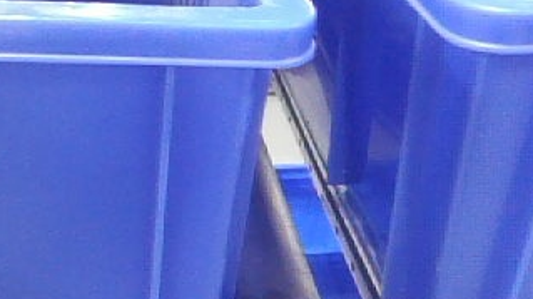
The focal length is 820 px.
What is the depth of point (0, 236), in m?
0.304
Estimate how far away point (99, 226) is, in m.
0.306
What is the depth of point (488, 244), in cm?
32.2
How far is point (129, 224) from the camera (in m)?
0.306
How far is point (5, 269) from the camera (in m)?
0.313
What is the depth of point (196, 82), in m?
0.276
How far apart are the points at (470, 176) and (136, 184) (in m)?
0.123
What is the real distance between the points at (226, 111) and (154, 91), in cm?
2.6
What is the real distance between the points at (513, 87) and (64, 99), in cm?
15.4
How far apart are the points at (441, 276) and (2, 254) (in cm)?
17.4
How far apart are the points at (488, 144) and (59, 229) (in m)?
0.159
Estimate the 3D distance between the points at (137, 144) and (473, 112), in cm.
11.9
